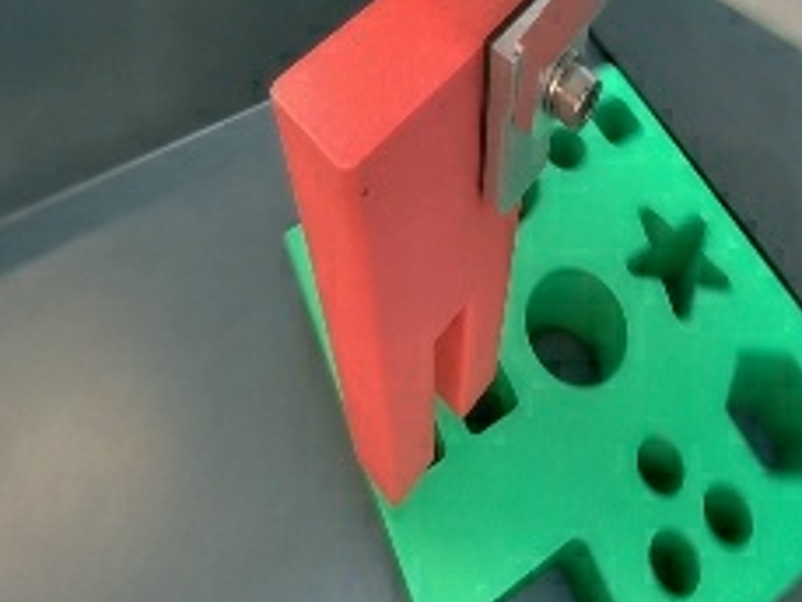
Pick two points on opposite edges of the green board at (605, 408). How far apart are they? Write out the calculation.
Actual size ≈ 23.1 cm
Edge pixels: (402, 565), (777, 276)
Apparent size = √((777 - 402)² + (565 - 276)²) = 473 px
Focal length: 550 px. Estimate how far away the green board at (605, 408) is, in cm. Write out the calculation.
Distance = focal length × actual size / apparent size = 550 × 23.1 / 473 = 26.9 cm
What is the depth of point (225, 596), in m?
0.27
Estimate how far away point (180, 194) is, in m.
0.37
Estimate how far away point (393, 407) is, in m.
0.17
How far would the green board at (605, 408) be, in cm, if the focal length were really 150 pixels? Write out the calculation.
Distance = focal length × actual size / apparent size = 150 × 23.1 / 473 = 7.3 cm
